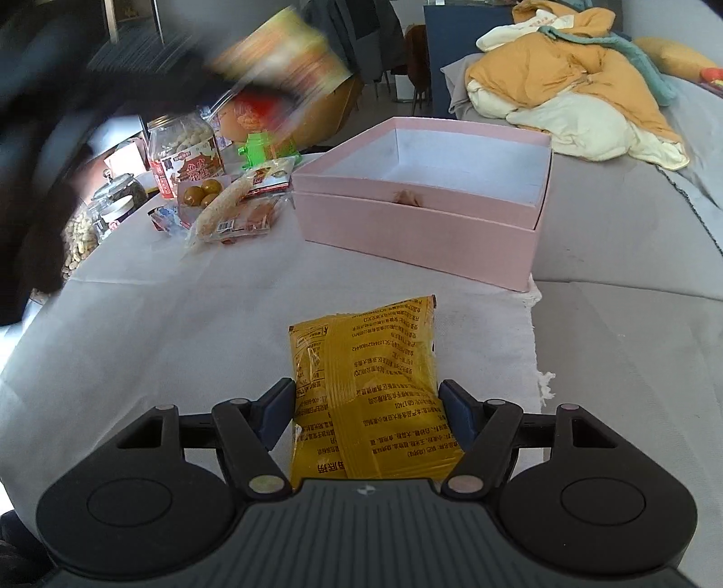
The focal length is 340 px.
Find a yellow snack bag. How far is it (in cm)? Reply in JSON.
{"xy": [365, 368], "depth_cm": 12.3}
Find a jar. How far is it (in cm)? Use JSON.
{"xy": [181, 144], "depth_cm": 40.8}
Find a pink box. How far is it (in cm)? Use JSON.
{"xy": [453, 196], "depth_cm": 20.3}
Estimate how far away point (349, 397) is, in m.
0.117
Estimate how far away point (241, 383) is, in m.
0.195
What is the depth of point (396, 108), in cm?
292.1
